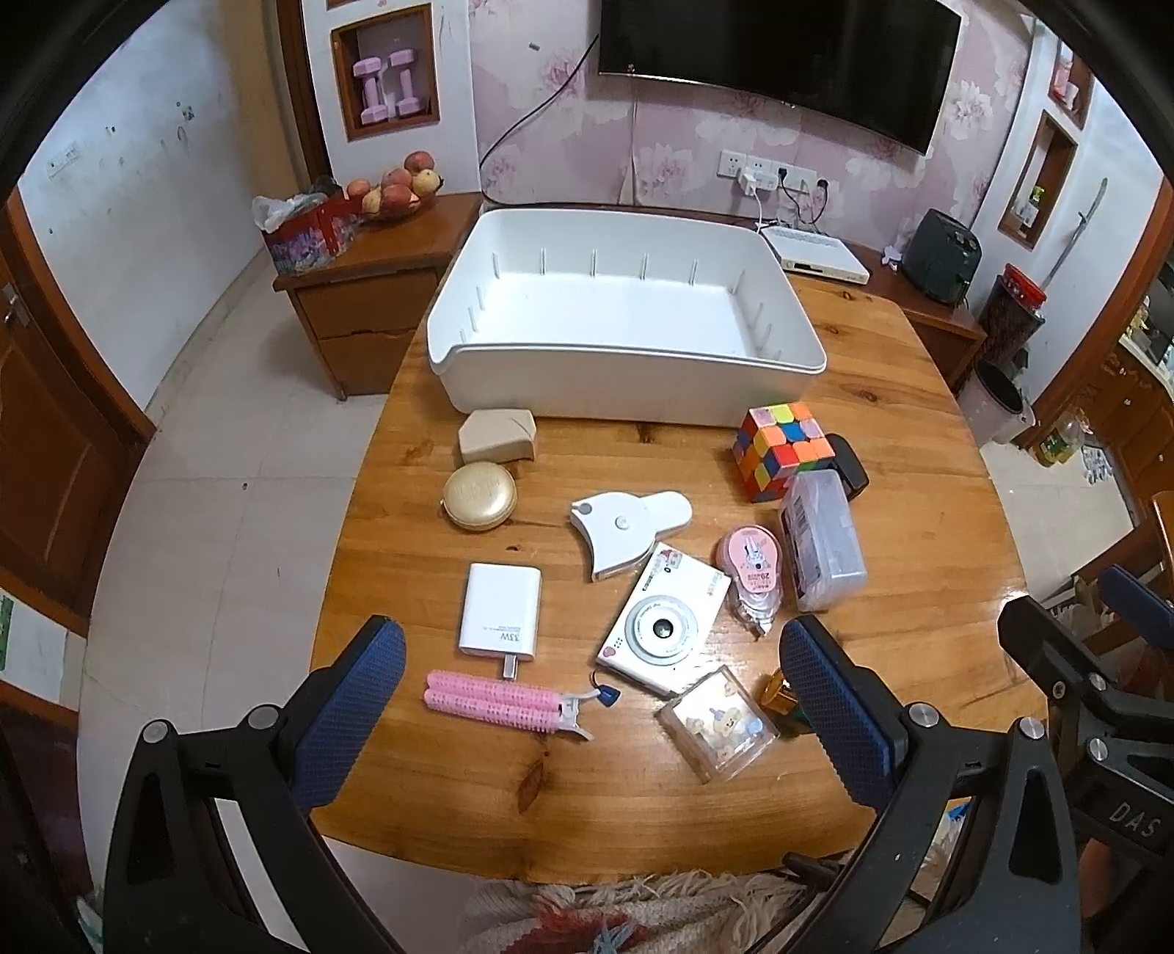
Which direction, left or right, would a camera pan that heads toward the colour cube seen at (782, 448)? Right
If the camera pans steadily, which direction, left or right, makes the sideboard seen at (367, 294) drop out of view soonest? Right
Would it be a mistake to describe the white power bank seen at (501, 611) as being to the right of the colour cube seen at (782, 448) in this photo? Yes
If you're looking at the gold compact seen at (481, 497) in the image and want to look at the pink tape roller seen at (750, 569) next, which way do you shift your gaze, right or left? Right
